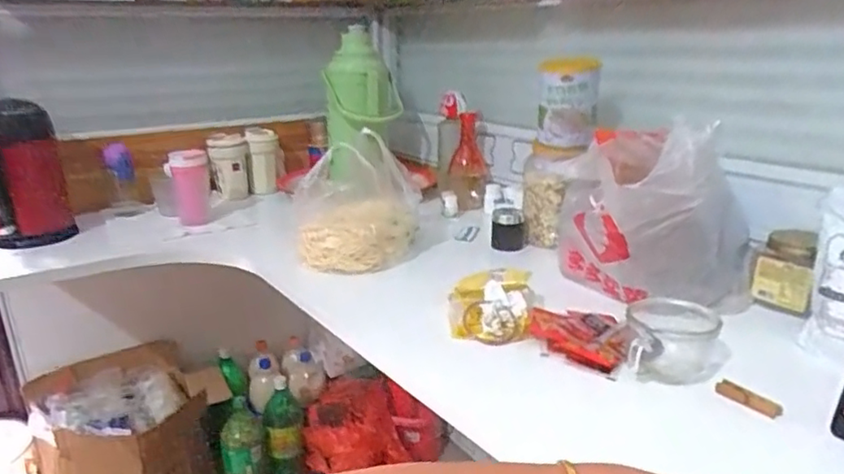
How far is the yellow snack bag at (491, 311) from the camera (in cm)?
79.2
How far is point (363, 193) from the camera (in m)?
0.961
